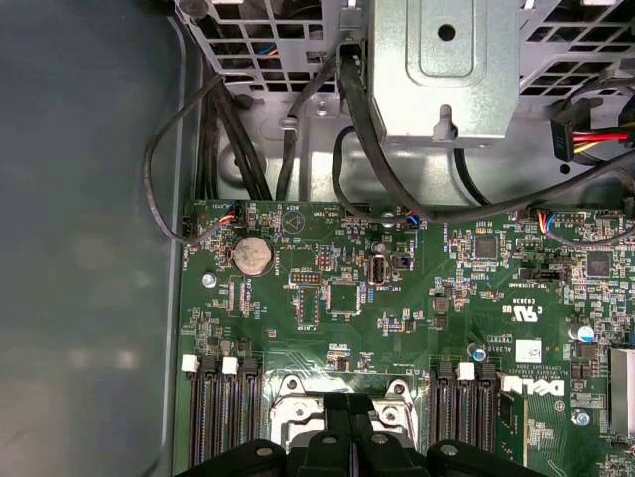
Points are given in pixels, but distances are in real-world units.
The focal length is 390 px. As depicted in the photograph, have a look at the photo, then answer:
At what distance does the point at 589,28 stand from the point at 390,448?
173mm

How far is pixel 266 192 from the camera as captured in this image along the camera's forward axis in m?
0.224

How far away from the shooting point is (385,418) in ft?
0.643

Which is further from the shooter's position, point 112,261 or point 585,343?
point 585,343

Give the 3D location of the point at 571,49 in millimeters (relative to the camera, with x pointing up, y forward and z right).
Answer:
(84, 168, 110)

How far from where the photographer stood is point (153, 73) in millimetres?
180

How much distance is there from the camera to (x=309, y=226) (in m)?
0.211

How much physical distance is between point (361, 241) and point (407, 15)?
10.9 cm

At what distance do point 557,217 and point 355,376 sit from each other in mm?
135

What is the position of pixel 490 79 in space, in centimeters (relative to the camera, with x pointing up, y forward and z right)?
(5.4, 12.8, 5.7)

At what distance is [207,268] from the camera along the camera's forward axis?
0.212 metres

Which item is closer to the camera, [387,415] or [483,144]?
[483,144]

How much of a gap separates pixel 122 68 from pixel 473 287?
0.191 meters

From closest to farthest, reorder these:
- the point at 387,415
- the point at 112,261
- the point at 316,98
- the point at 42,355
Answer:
the point at 42,355 → the point at 112,261 → the point at 387,415 → the point at 316,98

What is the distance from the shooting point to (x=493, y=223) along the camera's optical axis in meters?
0.207

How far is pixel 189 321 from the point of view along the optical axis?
0.692 feet

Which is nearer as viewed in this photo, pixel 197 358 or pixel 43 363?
pixel 43 363

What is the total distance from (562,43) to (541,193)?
0.067 metres

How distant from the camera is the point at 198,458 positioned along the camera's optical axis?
202 mm

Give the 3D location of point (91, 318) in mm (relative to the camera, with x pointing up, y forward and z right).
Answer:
(-27, 140, -81)

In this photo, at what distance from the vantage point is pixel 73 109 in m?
0.126

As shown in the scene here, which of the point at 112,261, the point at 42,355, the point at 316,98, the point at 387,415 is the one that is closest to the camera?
the point at 42,355
